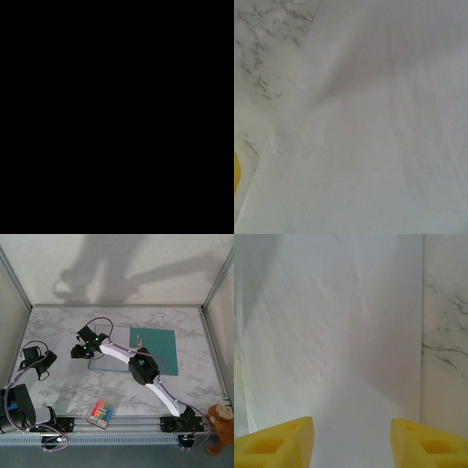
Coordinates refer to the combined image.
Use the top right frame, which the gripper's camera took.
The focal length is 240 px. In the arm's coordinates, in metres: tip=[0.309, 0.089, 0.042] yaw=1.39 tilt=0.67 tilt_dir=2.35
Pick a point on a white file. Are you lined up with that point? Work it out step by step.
White file: pixel (418, 84)
Spot straight below the gripper: (332, 146)
Error right in the picture ≈ 0.054 m
Error up in the picture ≈ 0.034 m
Picture right, in the arm's axes = (cos(yaw), sin(yaw)) = (cos(1.39), sin(1.39)) = (0.180, 0.984)
Picture up, in the arm's axes = (-sin(yaw), cos(yaw)) = (-0.984, 0.180)
Move = error right × picture right + error up × picture up = 0.054 × (0.180, 0.984) + 0.034 × (-0.984, 0.180) = (-0.024, 0.059) m
Goal = tip + move = (0.309, 0.089) + (-0.024, 0.059) = (0.285, 0.148) m
Distance to move = √((-0.024)² + 0.059²) = 0.064 m
Lined up (within 0.02 m)? 0.064 ≥ 0.02, so no
